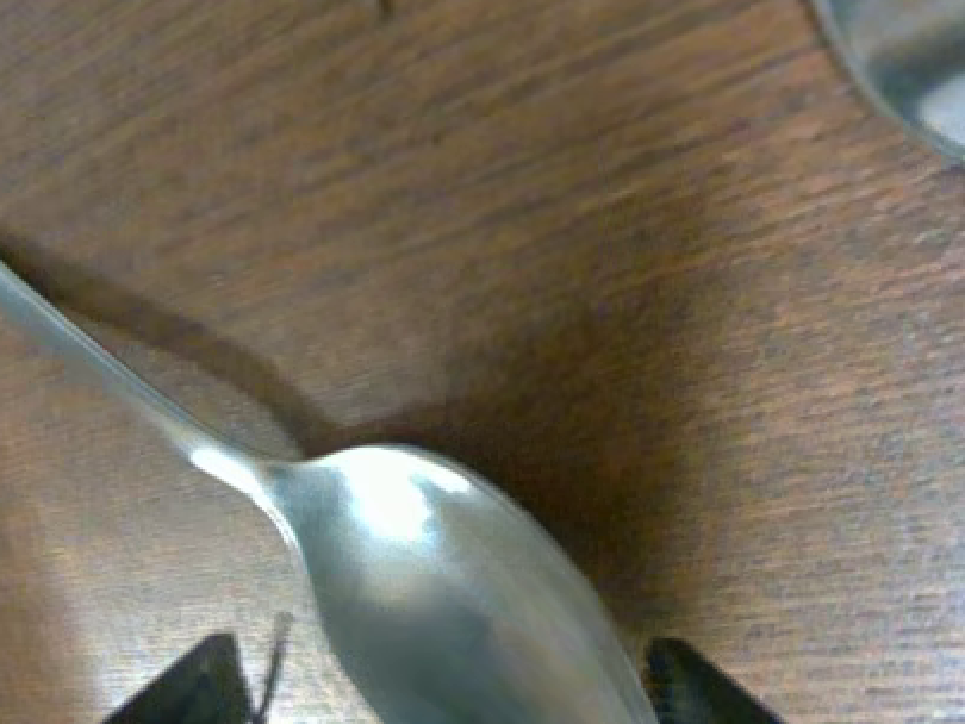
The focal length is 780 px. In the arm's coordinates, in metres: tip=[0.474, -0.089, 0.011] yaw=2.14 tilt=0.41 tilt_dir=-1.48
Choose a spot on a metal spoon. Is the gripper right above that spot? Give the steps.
Metal spoon: at (475, 644)
Where the gripper would land: (464, 633)
Gap right in the picture ≈ 0.002 m
Gap up in the picture ≈ -0.001 m
Picture right, in the arm's axes = (cos(yaw), sin(yaw)) = (cos(2.14), sin(2.14)) = (-0.539, 0.842)
Picture up, in the arm's axes = (-sin(yaw), cos(yaw)) = (-0.842, -0.539)
Move = gap right * picture right + gap up * picture up = 0.002 * (-0.539, 0.842) + (-0.001) * (-0.842, -0.539) = (0.000, 0.002) m
New position = tip + move = (0.474, -0.089) + (0.000, 0.002) = (0.474, -0.087) m
Distance to move = sqrt(0.000^2 + 0.002^2) = 0.002 m
Lined up (within 0.02 m)? 0.002 < 0.02, so yes
